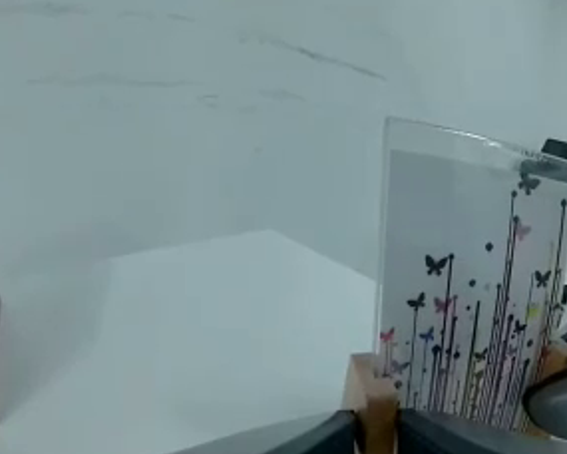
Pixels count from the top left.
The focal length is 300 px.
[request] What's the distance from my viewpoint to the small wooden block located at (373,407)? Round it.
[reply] 9 cm
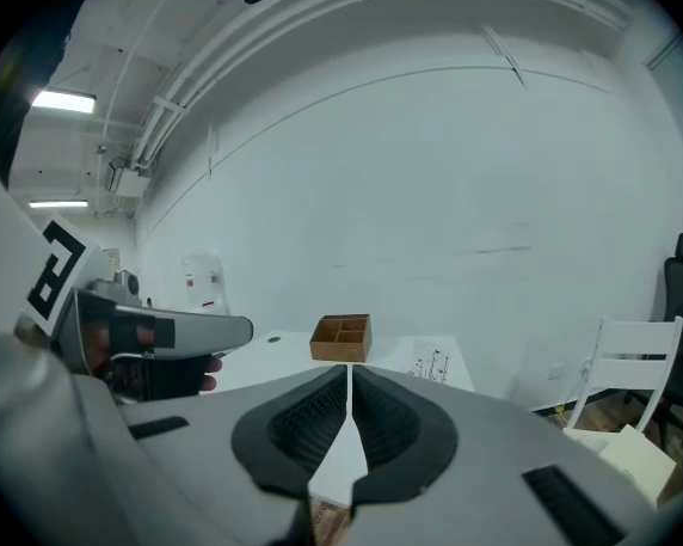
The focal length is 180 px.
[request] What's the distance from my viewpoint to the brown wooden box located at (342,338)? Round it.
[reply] 61 cm
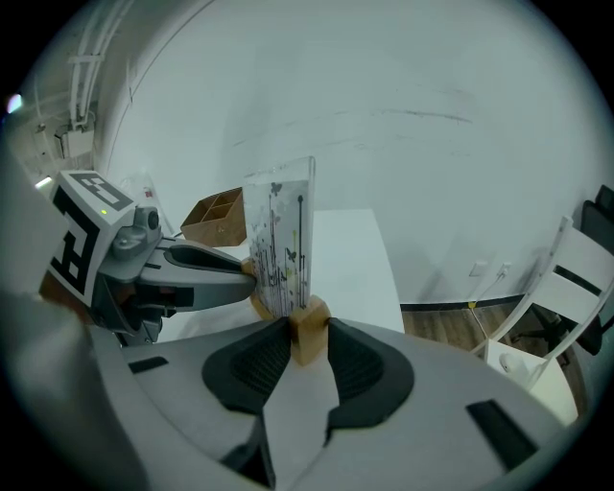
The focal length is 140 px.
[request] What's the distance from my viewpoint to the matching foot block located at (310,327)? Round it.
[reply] 10 cm
